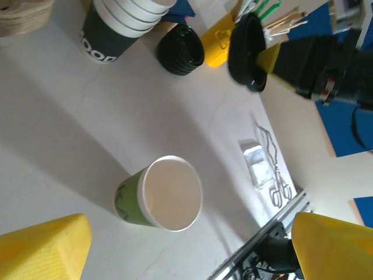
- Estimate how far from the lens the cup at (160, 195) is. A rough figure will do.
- 0.34 m
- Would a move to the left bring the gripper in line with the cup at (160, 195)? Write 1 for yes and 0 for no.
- 1
